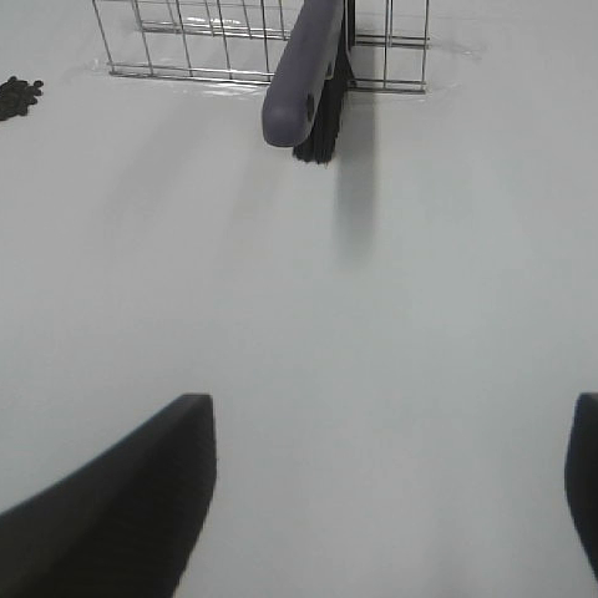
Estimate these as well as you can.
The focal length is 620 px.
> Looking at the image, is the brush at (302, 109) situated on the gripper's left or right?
It's left for the brush at (302, 109).
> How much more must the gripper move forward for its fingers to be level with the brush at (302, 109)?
272 mm from the fingertips.
